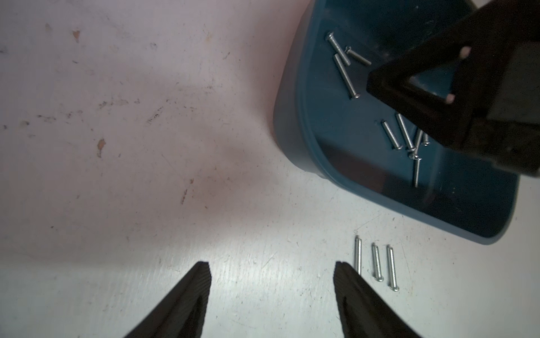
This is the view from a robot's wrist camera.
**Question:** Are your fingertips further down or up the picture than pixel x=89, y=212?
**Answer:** The fingertips are further down in the picture.

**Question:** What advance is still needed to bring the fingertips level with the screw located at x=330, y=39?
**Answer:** Approximately 0.139 m.

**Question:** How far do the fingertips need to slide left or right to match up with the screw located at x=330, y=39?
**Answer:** Estimate: 0.055 m right.

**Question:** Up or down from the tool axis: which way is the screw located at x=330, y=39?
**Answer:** It's up in the gripper's frame.

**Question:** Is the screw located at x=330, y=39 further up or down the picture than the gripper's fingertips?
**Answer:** In the picture, the screw located at x=330, y=39 appears further up.

